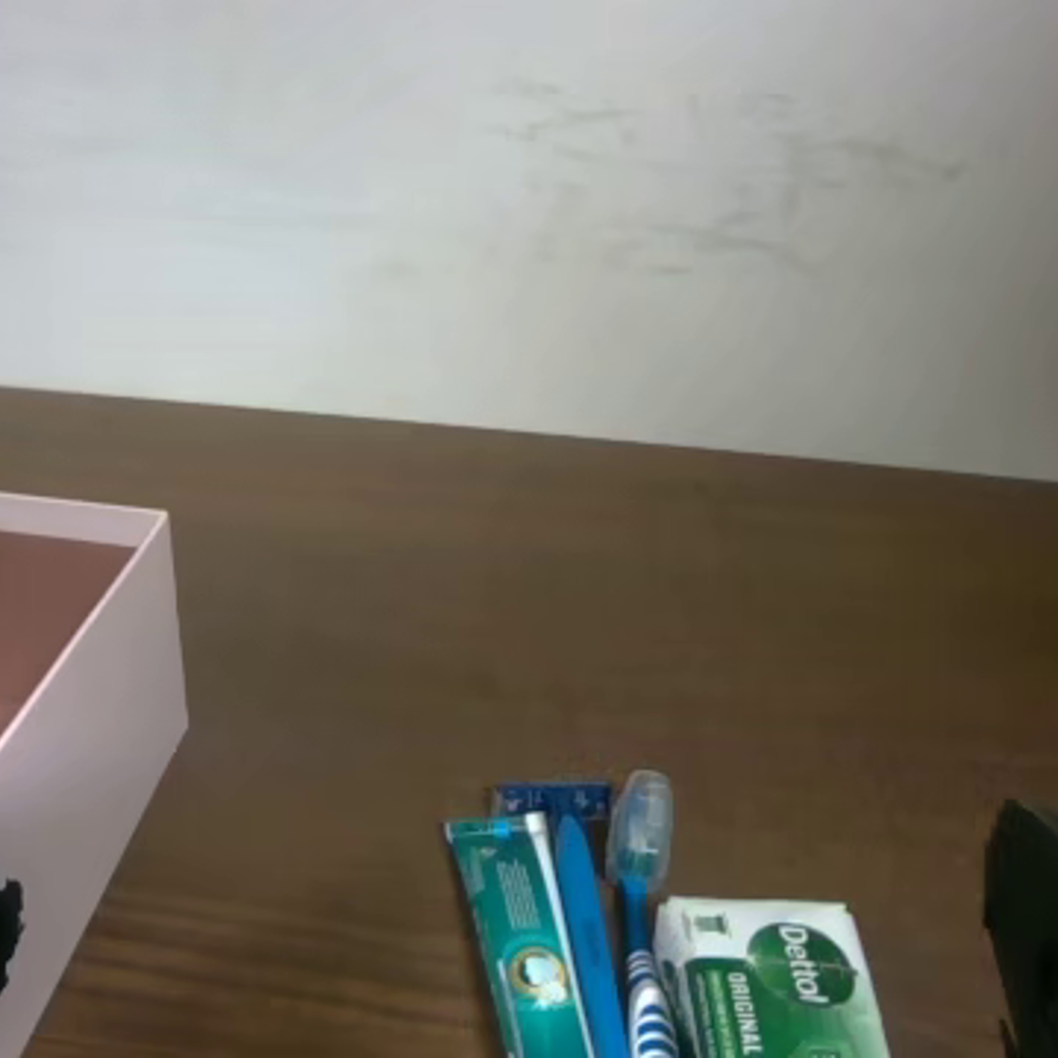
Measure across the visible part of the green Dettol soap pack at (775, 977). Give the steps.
Physical size ≈ 5.2 cm
Edges: (665, 977), (868, 977)
Apparent size = 868 − 665 = 203 px
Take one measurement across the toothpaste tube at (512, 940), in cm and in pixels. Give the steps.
Physical size ≈ 2.3 cm
Edges: (481, 947), (561, 931)
Apparent size = √((561 − 481)² + (947 − 931)²) = 82 px
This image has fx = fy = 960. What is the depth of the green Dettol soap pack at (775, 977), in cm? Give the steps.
Depth = focal length × physical size / apparent size = 960 × 5.2 / 203 = 24.6 cm
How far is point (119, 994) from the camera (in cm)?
26.2
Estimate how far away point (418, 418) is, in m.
0.640
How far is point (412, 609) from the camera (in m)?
0.444
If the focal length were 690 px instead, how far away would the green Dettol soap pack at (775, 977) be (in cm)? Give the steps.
Depth = focal length × physical size / apparent size = 690 × 5.2 / 203 = 17.7 cm
